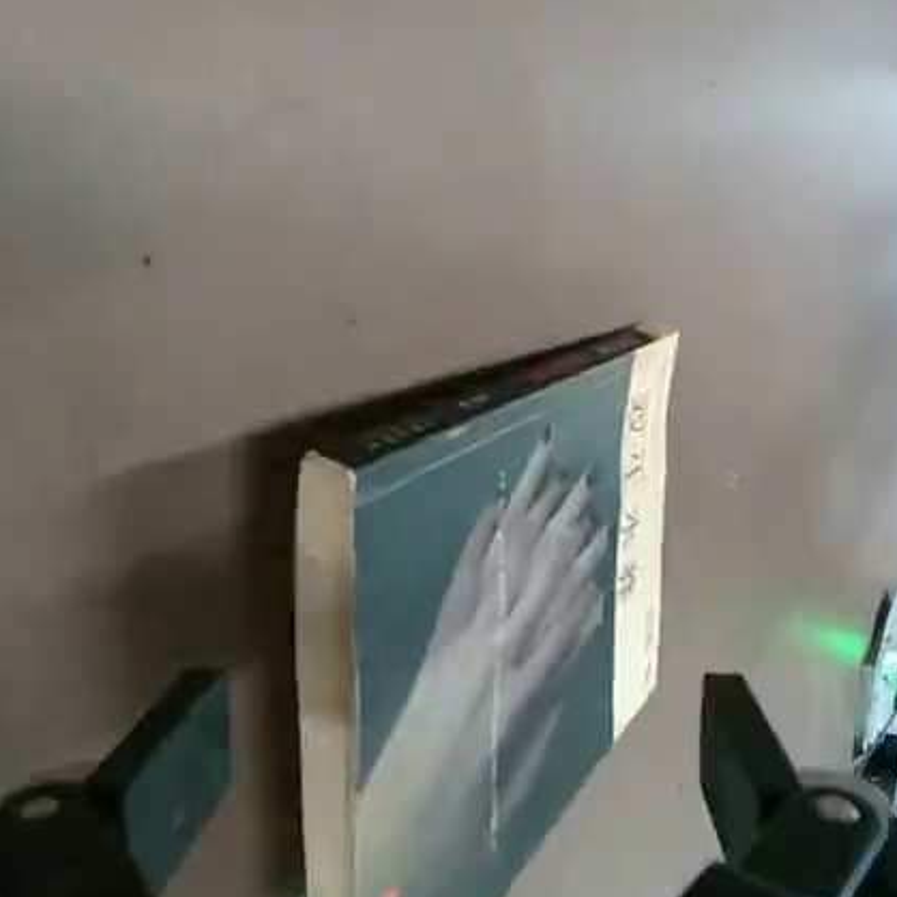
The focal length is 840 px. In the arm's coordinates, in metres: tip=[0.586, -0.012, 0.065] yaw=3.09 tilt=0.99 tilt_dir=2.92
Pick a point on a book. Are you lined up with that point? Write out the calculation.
Book: pixel (479, 621)
Where the gripper would land if lowered straight down: (360, 642)
Offset right in the image ≈ 0.049 m
Offset up in the image ≈ -0.019 m, ignoring height (the point only appears above the landing spot because of the viewpoint)
Image right, in the arm's axes = (cos(yaw), sin(yaw)) = (cos(3.09), sin(3.09)) = (-0.999, 0.052)
Image up, in the arm's axes = (-sin(yaw), cos(yaw)) = (-0.052, -0.999)
Move = offset right * image right + offset up * image up = 0.049 * (-0.999, 0.052) + (-0.019) * (-0.052, -0.999) = (-0.048, 0.022) m
Target = tip + move = (0.586, -0.012) + (-0.048, 0.022) = (0.538, 0.010) m
Distance to move = sqrt((-0.048)^2 + 0.022^2) = 0.053 m
Lined up (within 0.02 m)? 0.053 >= 0.02, so no
